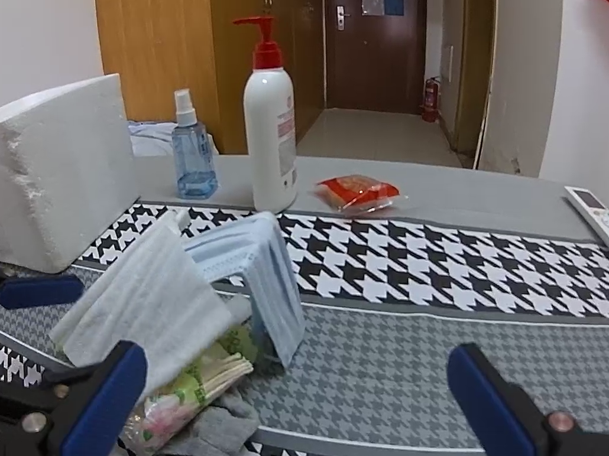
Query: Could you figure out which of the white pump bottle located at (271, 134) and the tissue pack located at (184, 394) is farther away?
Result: I think the white pump bottle.
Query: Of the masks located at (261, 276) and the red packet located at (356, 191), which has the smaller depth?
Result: It looks like the masks is nearer.
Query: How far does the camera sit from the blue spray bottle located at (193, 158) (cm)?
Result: Close to 39.5 cm.
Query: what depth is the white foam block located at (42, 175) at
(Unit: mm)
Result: Approximately 262 mm.
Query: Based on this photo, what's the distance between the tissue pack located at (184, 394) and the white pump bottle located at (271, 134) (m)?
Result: roughly 0.245 m
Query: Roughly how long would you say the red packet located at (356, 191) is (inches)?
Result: Best guess, 3.4 in.
